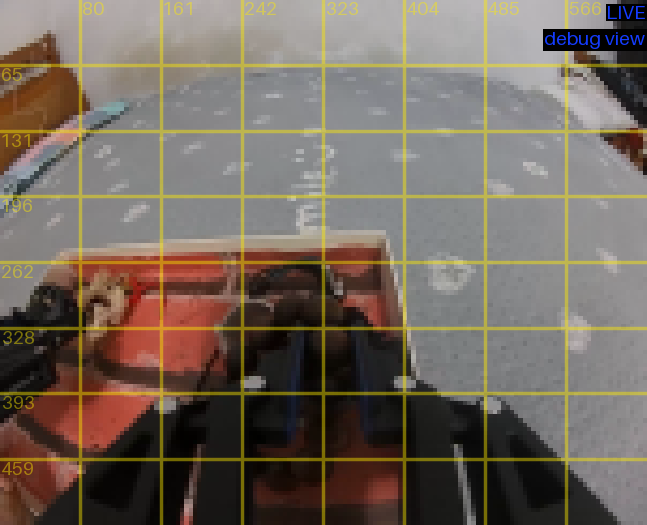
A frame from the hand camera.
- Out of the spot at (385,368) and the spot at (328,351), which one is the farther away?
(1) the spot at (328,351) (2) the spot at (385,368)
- (1) the spot at (328,351)
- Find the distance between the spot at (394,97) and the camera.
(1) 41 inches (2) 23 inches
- (2) 23 inches
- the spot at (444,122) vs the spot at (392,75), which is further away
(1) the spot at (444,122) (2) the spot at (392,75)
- (2) the spot at (392,75)
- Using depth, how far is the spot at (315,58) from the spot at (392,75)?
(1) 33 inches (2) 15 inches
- (2) 15 inches
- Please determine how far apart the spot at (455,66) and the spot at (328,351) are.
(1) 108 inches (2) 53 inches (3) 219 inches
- (2) 53 inches
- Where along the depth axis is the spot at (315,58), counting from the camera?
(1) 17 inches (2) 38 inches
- (2) 38 inches
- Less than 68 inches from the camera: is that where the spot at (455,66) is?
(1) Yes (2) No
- (1) Yes
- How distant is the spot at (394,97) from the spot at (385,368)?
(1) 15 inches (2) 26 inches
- (2) 26 inches
